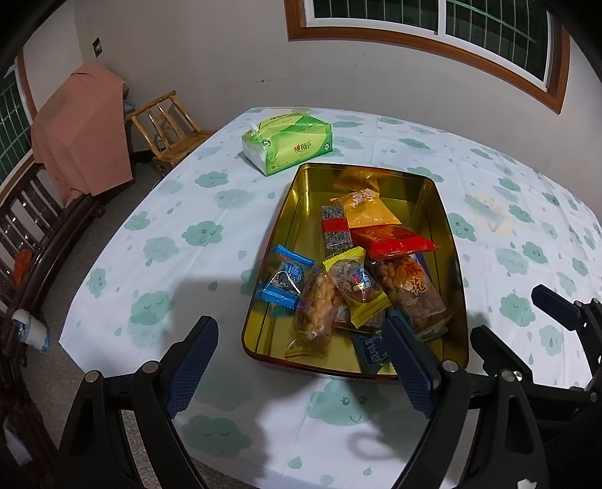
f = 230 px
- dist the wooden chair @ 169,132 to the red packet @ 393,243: 171.0 cm.
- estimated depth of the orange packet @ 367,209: 25.3 cm.
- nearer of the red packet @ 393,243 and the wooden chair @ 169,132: The red packet.
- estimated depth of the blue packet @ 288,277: 21.1 cm.
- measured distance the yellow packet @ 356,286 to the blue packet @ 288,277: 6.5 cm.
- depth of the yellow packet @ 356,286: 17.5 cm.
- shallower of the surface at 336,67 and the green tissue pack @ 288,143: The green tissue pack @ 288,143.
